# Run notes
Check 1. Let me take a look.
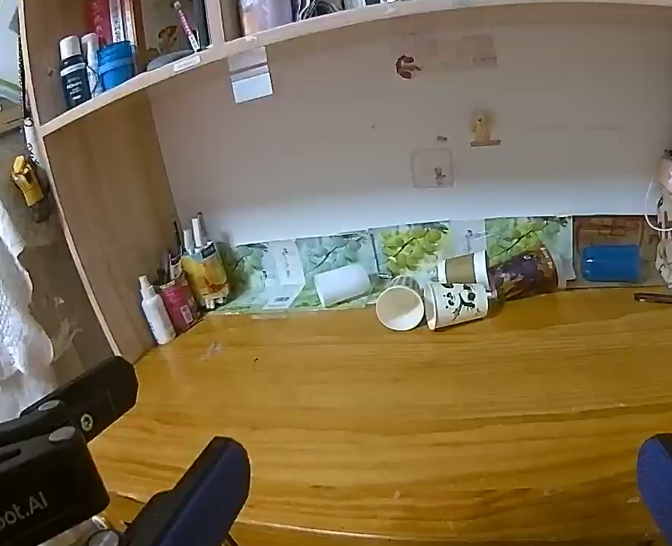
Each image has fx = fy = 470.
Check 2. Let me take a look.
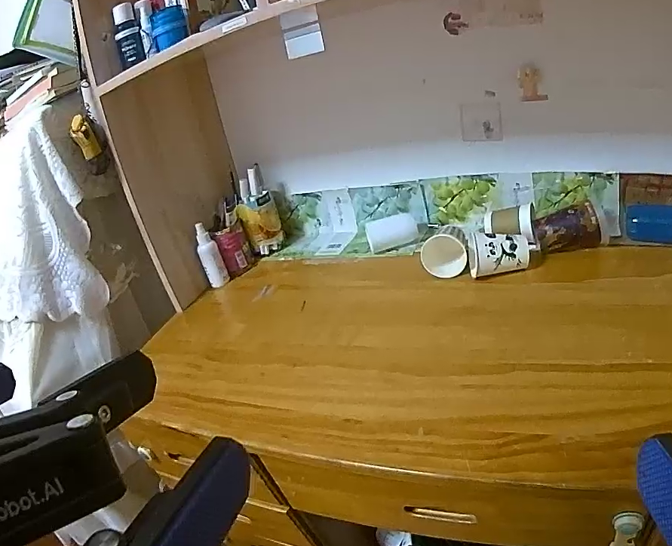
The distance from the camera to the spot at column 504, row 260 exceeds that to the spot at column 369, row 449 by 19.5 cm.
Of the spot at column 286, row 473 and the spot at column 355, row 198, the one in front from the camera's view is the spot at column 286, row 473.
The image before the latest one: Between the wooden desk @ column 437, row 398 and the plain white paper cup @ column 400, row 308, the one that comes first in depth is the wooden desk.
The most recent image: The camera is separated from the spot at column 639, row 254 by 63.3 cm.
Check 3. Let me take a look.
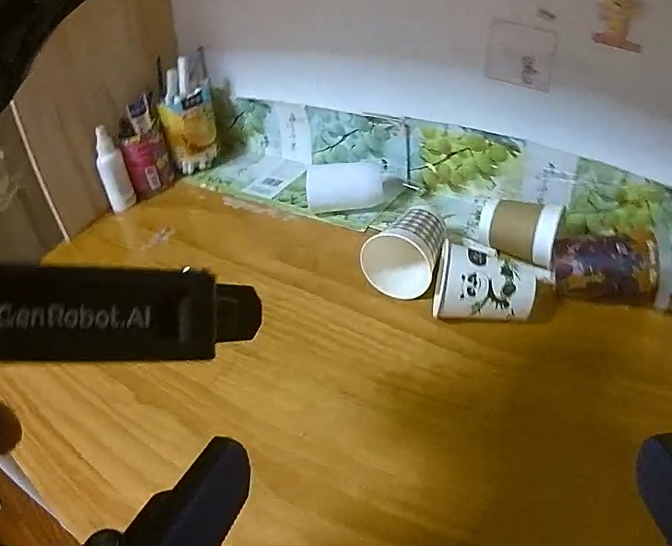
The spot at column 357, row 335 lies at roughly 43.8 cm from the camera.
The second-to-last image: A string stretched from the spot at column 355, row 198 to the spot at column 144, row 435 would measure 60.8 cm.
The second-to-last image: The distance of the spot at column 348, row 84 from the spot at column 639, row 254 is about 60.5 cm.
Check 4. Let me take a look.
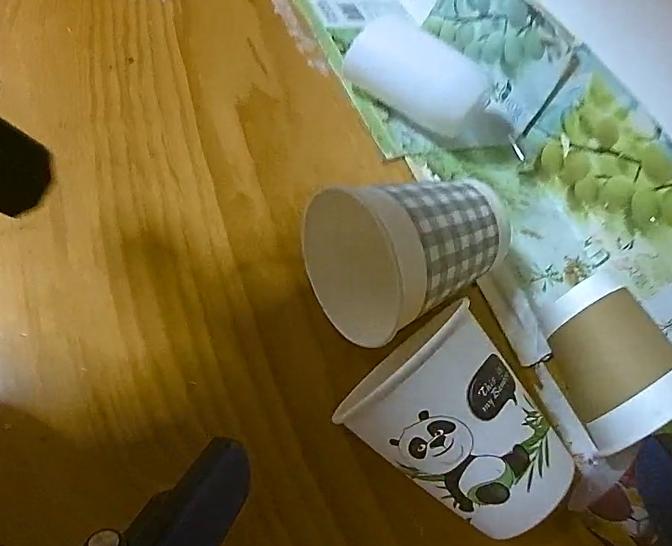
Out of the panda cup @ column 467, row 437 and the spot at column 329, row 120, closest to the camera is the panda cup @ column 467, row 437.
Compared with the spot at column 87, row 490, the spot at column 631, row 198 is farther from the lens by 8.0 cm.
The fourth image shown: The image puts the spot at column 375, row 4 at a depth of 39.9 cm.
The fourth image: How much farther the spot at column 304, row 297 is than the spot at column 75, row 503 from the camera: 7.2 cm.
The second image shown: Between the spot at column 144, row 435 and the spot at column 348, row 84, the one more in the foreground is the spot at column 144, row 435.
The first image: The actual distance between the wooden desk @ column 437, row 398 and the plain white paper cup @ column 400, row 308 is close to 19.8 cm.
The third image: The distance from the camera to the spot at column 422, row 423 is 36.0 cm.
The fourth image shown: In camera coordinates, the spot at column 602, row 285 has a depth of 20.7 cm.
